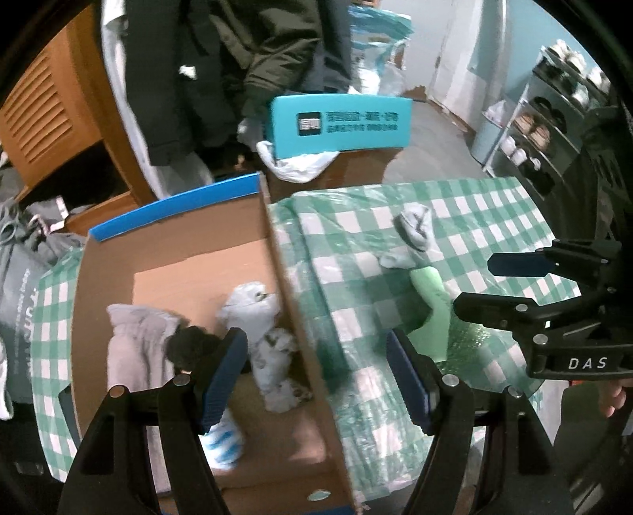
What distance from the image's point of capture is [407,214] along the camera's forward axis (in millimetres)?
308

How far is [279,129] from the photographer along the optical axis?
42.4 centimetres

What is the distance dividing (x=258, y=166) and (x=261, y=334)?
614 mm

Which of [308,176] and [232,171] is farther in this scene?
[232,171]

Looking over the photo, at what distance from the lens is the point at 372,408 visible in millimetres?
215

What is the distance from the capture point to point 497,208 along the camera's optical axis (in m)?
0.387

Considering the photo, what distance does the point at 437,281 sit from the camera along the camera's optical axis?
30.9 cm

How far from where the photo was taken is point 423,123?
1.236 metres

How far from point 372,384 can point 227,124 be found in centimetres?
54.3

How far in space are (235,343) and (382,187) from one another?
33.3 cm

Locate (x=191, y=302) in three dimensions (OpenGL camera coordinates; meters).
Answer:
(-0.153, -0.044, -0.271)

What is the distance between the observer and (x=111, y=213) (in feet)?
1.862

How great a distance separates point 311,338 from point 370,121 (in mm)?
472

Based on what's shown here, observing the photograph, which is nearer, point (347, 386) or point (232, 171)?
point (347, 386)

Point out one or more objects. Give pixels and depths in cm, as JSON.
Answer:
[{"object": "grey cloth", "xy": [139, 349], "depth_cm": 17.4}]

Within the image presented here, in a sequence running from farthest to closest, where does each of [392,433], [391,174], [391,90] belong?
[391,174] → [391,90] → [392,433]

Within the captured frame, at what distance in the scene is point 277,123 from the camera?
1.358 ft

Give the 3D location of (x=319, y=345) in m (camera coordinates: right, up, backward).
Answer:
(0.004, -0.083, -0.248)
